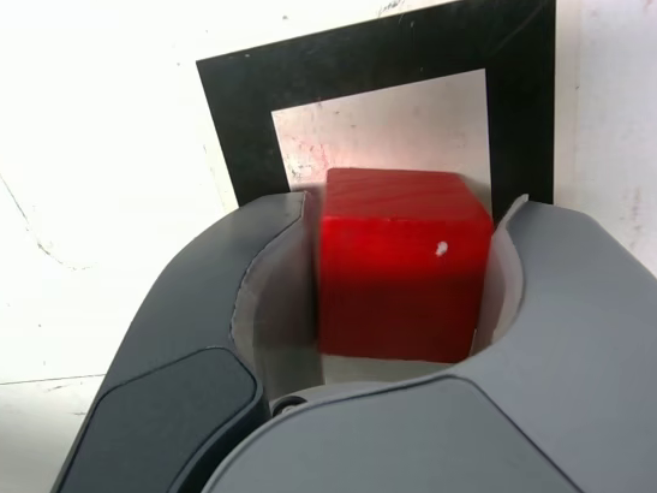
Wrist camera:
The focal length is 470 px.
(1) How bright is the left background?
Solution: Very bright, nearly washed out
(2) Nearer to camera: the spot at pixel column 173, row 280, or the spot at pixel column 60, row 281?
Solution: the spot at pixel column 173, row 280
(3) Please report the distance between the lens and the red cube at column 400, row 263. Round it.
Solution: 0.11 m
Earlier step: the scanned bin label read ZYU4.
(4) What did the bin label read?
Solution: ZYU4
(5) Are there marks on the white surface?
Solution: Yes, there are some dark scuffs and thin lines on it.
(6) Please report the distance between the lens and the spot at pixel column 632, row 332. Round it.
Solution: 0.07 m
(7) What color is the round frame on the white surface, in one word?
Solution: Square
